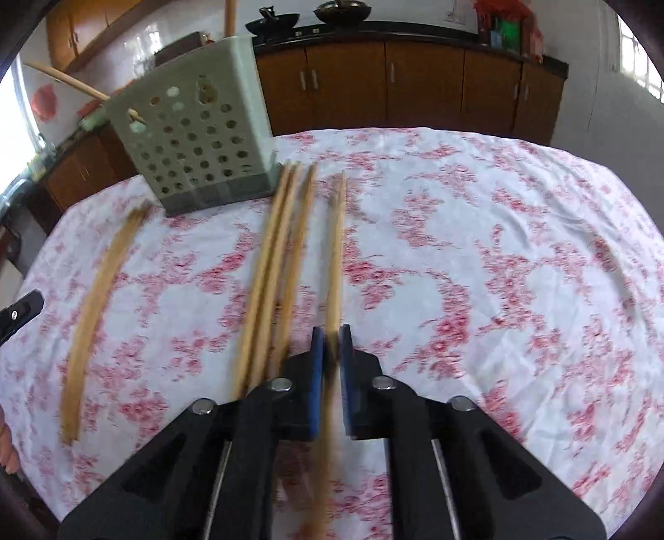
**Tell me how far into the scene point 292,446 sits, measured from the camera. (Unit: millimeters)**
98

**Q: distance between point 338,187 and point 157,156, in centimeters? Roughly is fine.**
17

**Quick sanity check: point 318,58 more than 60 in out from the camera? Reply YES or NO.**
NO

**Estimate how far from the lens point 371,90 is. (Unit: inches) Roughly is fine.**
41

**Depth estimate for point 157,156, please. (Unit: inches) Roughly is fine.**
7

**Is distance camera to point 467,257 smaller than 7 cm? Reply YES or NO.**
NO

